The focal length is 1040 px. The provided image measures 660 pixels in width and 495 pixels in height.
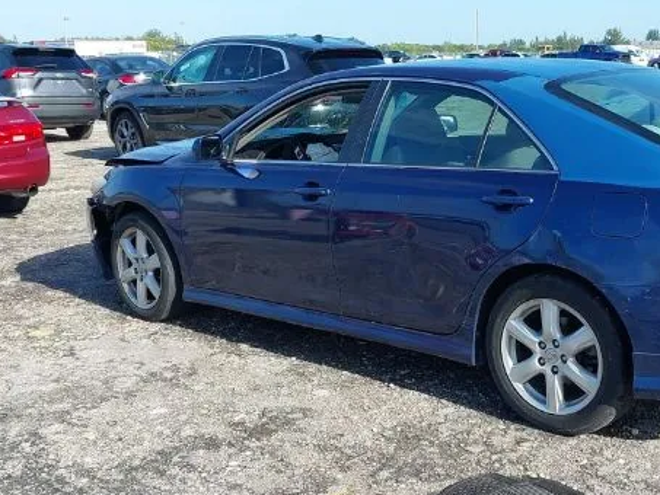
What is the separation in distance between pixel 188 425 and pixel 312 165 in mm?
1488

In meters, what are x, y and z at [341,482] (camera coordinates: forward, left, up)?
(4.18, -0.05, -0.94)

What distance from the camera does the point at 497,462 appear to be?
14.0 feet

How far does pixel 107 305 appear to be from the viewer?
23.5 ft

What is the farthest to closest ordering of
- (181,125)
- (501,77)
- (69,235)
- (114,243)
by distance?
(181,125) → (69,235) → (114,243) → (501,77)

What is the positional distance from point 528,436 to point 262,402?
1.35m

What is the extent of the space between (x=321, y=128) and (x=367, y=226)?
2.93 feet

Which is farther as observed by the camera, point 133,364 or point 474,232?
point 133,364

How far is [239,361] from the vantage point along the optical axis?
5801mm

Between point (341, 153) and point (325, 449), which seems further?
point (341, 153)

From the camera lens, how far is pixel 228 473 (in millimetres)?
4323

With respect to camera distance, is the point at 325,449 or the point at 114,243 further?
the point at 114,243

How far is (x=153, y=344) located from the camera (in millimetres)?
6217

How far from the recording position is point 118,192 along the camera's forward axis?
6.64m

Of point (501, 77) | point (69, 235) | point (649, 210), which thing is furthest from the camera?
point (69, 235)

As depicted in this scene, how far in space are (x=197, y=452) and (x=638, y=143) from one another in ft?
7.53

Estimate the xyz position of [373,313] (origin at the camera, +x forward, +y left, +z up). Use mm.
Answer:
(5133, -216, -327)

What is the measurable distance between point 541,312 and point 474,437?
0.63m

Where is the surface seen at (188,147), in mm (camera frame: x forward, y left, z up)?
(6515, 860, 611)

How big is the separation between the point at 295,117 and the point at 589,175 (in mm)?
2068

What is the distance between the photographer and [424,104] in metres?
5.08

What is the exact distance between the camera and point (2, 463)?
15.0ft

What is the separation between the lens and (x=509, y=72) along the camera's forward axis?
4.94 m
